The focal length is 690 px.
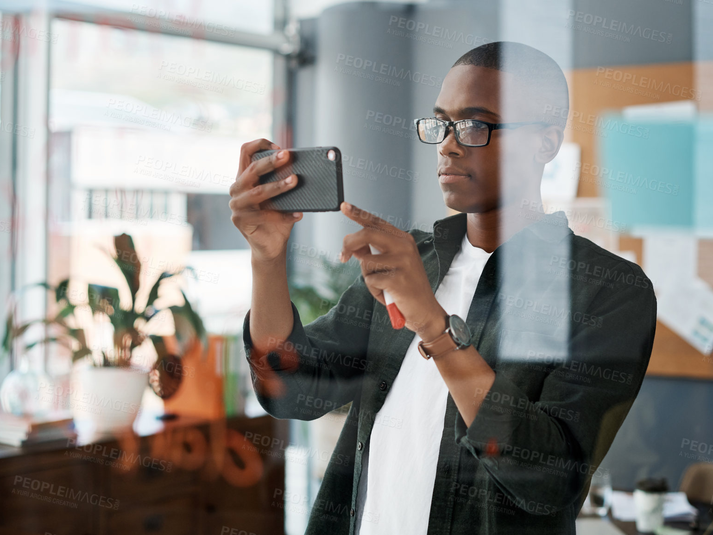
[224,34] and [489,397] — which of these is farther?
[224,34]

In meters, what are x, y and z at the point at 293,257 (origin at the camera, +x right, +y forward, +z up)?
(-0.14, 1.57, 0.02)

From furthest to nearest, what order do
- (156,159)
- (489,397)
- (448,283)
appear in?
(156,159), (448,283), (489,397)

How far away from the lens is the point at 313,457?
3.78 feet

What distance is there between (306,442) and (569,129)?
695 mm

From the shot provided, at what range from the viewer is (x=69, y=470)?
1.37 meters

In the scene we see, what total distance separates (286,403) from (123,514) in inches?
33.4

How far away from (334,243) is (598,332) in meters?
0.89

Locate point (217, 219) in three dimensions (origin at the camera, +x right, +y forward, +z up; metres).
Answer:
(-0.33, 1.61, 0.11)

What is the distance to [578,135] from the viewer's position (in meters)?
1.22

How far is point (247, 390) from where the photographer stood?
161 centimetres

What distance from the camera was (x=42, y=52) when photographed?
5.51ft

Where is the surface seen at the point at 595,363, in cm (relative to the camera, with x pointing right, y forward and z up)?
(21, 61, -8)

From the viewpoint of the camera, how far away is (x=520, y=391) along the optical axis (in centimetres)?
58

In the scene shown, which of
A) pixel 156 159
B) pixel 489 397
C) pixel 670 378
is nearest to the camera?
pixel 489 397

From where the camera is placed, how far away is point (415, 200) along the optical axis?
111 centimetres

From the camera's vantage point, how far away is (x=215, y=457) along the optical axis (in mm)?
1555

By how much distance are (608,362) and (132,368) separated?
3.59ft

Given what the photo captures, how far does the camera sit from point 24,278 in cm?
172

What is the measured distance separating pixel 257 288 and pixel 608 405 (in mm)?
341

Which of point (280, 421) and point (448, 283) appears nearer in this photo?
point (448, 283)

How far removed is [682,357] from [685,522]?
41cm

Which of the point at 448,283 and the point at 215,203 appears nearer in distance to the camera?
the point at 448,283
